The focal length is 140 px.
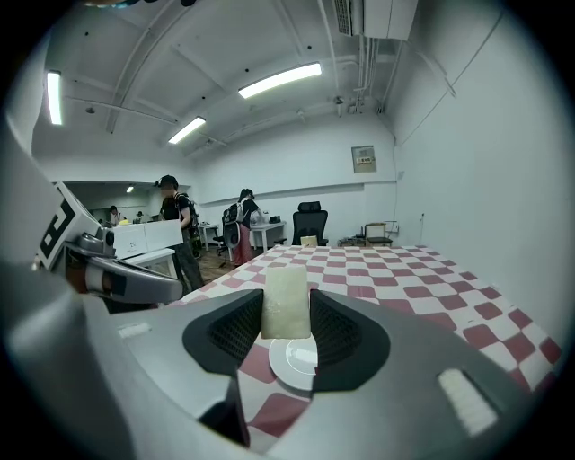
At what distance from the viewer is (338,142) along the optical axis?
6.481 feet

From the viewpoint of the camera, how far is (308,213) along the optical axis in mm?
1699

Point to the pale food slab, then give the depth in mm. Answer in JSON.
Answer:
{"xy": [286, 301], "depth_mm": 92}

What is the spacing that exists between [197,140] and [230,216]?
7.572ft

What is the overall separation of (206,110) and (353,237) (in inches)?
129.24

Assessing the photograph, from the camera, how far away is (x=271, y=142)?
7.691 feet

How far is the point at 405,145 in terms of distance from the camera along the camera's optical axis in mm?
1349

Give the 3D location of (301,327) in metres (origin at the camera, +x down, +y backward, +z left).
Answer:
(0.074, -0.087, -0.007)

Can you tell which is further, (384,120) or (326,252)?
(384,120)

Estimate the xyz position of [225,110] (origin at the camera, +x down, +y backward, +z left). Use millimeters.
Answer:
(-1984, -1755, 1124)

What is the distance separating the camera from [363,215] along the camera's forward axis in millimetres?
2073

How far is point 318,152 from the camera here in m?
2.116

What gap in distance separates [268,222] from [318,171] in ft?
4.056

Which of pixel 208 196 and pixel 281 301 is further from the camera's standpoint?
pixel 208 196

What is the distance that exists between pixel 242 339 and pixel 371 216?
2373 millimetres

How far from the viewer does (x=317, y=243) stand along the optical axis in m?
1.557

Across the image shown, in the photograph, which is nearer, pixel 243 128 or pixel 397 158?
pixel 397 158

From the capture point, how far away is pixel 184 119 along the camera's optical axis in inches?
66.93
